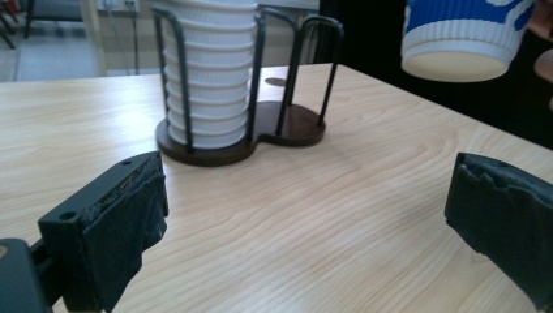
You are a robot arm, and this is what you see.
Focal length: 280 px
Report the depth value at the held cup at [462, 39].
approx. 14.8 cm
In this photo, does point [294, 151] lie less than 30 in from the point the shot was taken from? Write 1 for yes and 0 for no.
1
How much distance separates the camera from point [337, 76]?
approx. 61.6 cm
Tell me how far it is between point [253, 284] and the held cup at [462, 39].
approx. 18.2 cm
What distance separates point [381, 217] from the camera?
approx. 24.3 cm
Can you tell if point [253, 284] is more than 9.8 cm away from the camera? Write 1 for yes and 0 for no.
1
